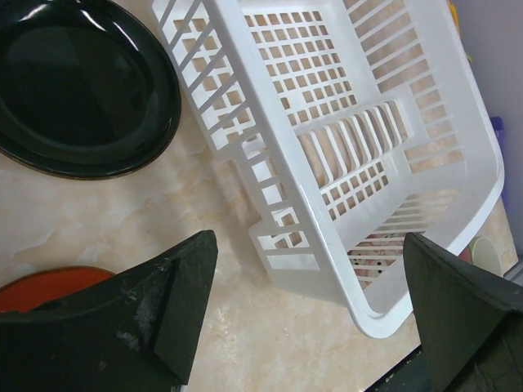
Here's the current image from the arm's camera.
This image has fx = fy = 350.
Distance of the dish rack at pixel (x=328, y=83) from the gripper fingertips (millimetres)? It's 347mm.
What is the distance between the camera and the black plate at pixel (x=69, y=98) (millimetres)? 266mm, roughly.
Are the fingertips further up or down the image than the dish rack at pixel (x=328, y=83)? In the image, the fingertips appear further down.
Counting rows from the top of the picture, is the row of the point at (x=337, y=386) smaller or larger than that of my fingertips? The row number is larger for the point at (x=337, y=386).
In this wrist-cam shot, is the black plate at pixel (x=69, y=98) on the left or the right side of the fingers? Confirmed: left.
